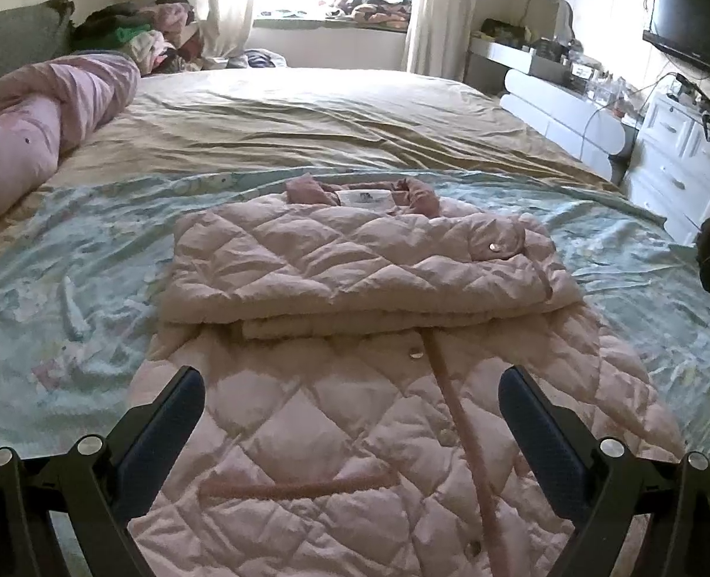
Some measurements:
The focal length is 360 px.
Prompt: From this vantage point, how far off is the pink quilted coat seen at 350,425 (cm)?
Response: 27.6 cm

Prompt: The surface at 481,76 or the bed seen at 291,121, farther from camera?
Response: the surface at 481,76

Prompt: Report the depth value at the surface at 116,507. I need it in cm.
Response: 5.4 cm

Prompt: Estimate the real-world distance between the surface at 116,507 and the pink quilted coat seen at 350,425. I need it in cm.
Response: 23.5 cm

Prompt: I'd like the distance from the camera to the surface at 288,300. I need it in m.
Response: 0.331 m

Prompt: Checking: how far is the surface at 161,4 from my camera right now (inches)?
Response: 57.9 in

